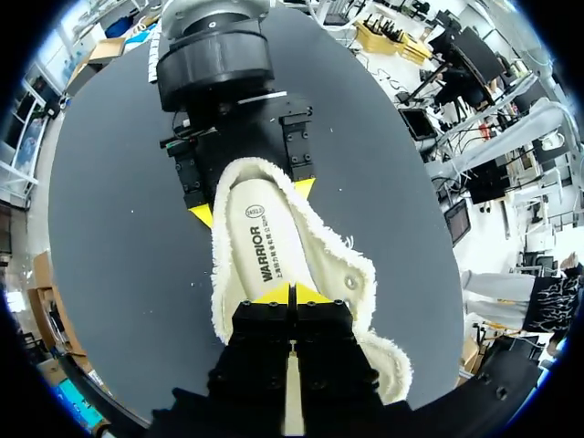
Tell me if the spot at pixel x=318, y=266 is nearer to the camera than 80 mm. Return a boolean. False
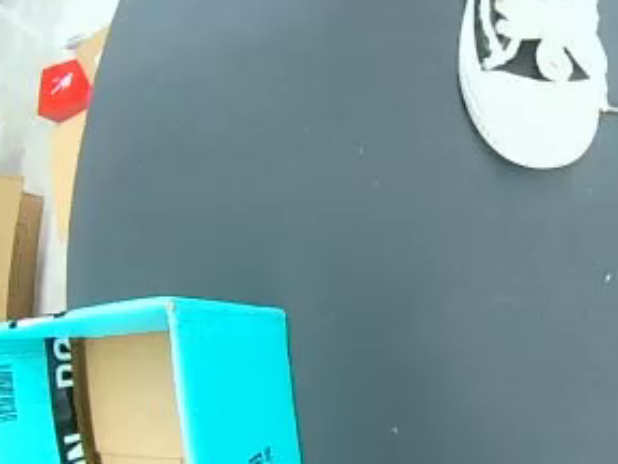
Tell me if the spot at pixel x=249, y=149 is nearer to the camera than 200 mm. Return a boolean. False
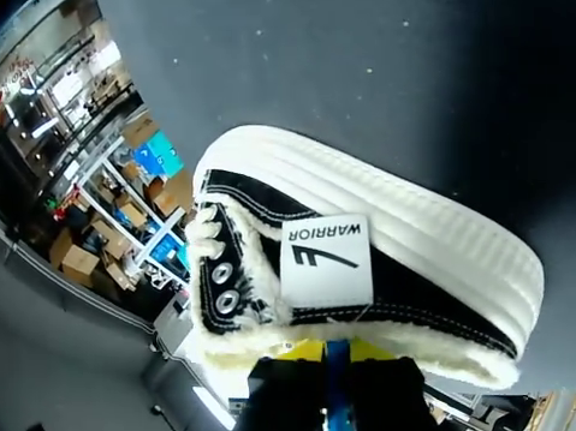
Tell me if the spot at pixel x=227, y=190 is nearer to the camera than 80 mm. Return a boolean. False
